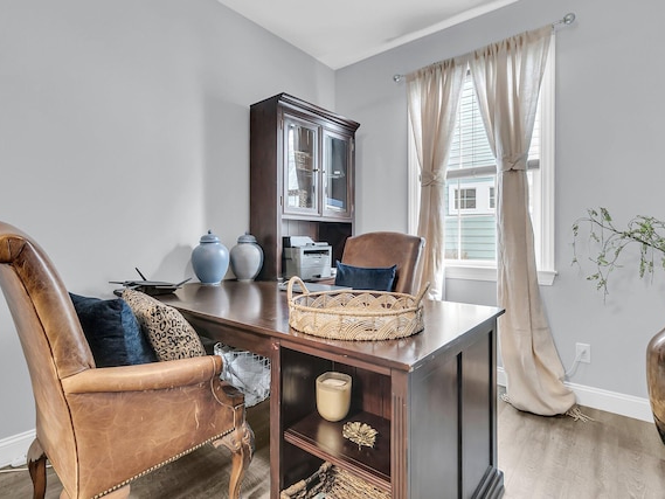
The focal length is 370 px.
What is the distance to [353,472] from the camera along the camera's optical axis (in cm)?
108

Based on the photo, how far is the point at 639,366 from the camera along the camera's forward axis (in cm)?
223

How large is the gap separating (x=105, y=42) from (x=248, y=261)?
1503 millimetres

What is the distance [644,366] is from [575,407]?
1.49 ft

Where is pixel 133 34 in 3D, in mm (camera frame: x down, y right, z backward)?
(-1272, -1178, -2132)

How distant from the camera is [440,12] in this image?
9.04 feet

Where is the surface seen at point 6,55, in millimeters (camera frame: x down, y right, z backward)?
(-917, -1543, -1682)

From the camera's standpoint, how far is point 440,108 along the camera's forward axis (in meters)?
2.85

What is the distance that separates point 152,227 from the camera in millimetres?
2234

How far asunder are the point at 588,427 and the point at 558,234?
116 centimetres

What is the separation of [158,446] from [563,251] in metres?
2.52

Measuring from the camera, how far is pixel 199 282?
8.07ft

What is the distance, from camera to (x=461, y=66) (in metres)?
2.81

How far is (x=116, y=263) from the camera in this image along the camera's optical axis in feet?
6.77

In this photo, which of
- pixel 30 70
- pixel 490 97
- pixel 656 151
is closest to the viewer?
pixel 30 70

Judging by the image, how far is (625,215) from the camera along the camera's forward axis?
88.9 inches

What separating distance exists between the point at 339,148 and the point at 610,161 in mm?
1892

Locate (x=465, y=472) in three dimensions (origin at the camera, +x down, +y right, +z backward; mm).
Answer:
(786, 467, -1314)

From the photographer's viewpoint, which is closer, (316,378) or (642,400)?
(316,378)

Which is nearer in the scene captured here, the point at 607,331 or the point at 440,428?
the point at 440,428

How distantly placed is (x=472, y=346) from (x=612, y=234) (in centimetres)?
160

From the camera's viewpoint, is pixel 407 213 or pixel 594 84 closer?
pixel 594 84

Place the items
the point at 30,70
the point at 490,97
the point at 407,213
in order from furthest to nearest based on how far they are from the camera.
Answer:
the point at 407,213 → the point at 490,97 → the point at 30,70
